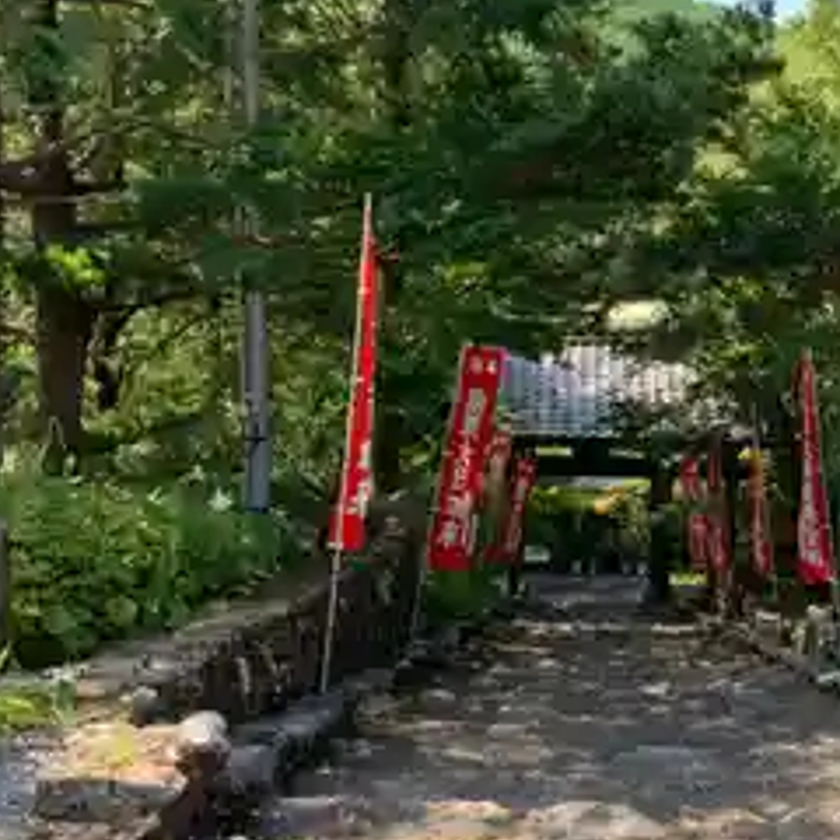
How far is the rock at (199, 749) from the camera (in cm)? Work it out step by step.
Edge pixels: (202, 710), (202, 779)
Actual size ≈ 24.0 cm
Apparent size = 779 − 710 = 69 px
Focal length ≈ 1440 px
Depth = focal length × actual size ÷ apparent size = 1440 × 24.0 ÷ 69 = 500.9 cm
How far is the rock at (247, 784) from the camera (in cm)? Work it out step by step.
Edge pixels: (242, 744), (242, 822)
Actual size ≈ 30.8 cm
Apparent size = 822 − 744 = 78 px
Depth = focal length × actual size ÷ apparent size = 1440 × 30.8 ÷ 78 = 568.6 cm
